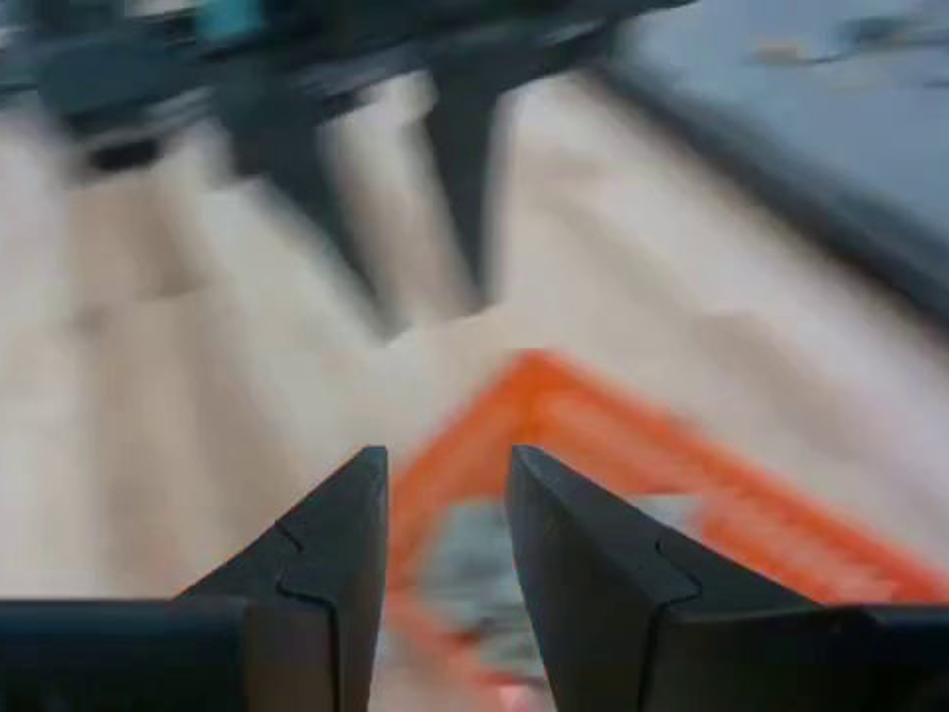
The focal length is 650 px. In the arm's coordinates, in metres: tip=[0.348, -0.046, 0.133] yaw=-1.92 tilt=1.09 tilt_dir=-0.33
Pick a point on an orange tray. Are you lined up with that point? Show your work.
Orange tray: at (546, 406)
Going straight down, the gripper lands at: (435, 654)
Error right in the image ~ 0.048 m
Error up in the image ~ 0.098 m
Image right, in the arm's axes = (cos(yaw), sin(yaw)) = (cos(-1.92), sin(-1.92)) = (-0.342, -0.940)
Image up, in the arm's axes = (-sin(yaw), cos(yaw)) = (0.940, -0.342)
Move = error right * image right + error up * image up = 0.048 * (-0.342, -0.940) + 0.098 * (0.940, -0.342) = (0.076, -0.079) m
New position = tip + move = (0.348, -0.046) + (0.076, -0.079) = (0.424, -0.125) m
Length of the move = sqrt(0.076**2 + (-0.079)**2) = 0.110 m
Lined up (within 0.02 m)? 0.110 >= 0.02, so no
